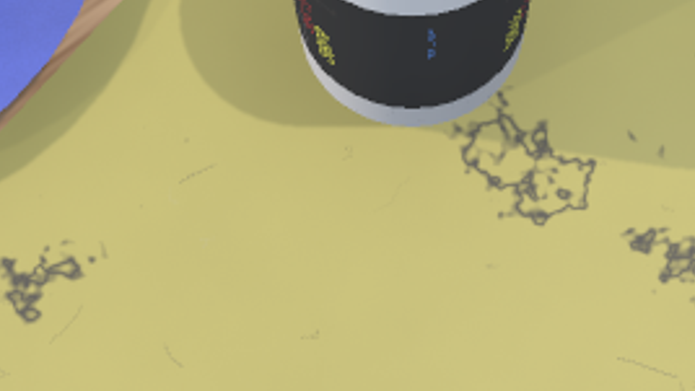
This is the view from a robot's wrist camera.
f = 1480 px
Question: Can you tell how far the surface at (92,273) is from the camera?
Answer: Around 40.2 centimetres.

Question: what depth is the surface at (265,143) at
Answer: Around 41.0 centimetres.

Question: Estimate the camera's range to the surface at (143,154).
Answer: Around 41.1 centimetres.

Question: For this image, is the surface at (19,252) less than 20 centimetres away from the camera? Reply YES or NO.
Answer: NO.

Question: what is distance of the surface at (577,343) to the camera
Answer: Around 39.0 centimetres.

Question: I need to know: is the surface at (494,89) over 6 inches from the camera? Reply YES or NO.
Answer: YES.

